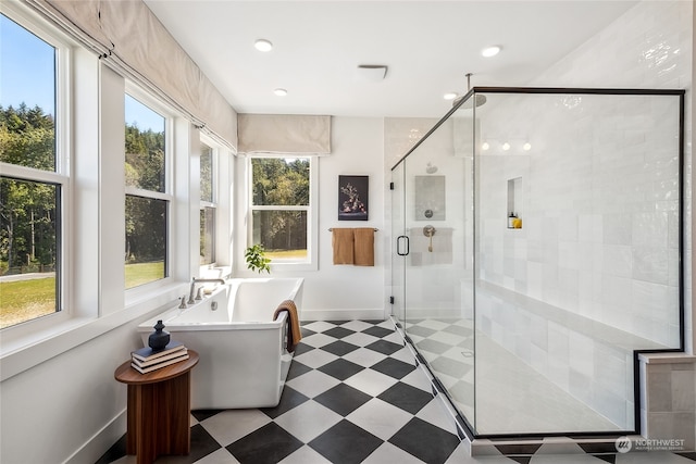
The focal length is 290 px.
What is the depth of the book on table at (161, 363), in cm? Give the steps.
Endpoints: (131, 366), (189, 355)
Real size ≈ 29.6 cm
Size in the image = √((189 - 131)² + (366 - 355)²) = 59 px
Distance from the camera = focal length × real size / size in the image = 290 × 29.6 / 59 = 145.5 cm
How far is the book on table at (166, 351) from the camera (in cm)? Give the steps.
Endpoints: (132, 357), (183, 344)
Real size ≈ 26.7 cm
Size in the image = √((183 - 132)² + (357 - 344)²) = 53 px
Distance from the camera = focal length × real size / size in the image = 290 × 26.7 / 53 = 146.1 cm
